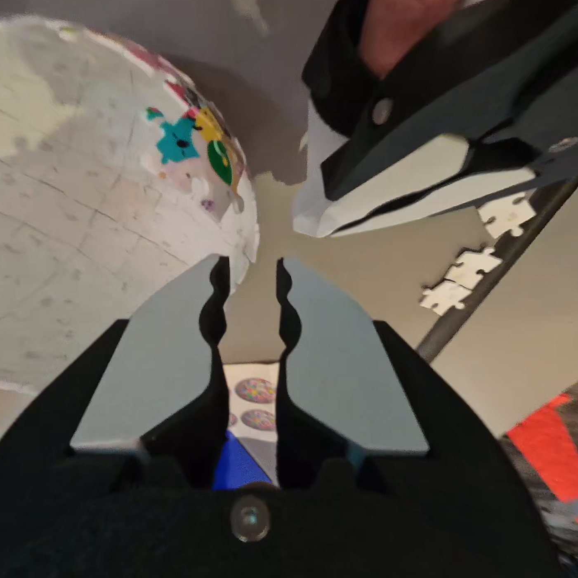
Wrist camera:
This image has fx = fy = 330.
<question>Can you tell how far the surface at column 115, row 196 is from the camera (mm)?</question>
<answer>around 172 mm</answer>
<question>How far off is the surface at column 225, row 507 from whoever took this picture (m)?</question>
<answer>around 0.05 m</answer>
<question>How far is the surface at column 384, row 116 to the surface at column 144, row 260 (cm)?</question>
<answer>around 15 cm</answer>
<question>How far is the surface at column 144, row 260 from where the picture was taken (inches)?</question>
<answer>around 7 in</answer>
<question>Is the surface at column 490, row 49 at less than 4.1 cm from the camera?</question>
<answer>no</answer>
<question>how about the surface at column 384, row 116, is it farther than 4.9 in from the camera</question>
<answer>no</answer>
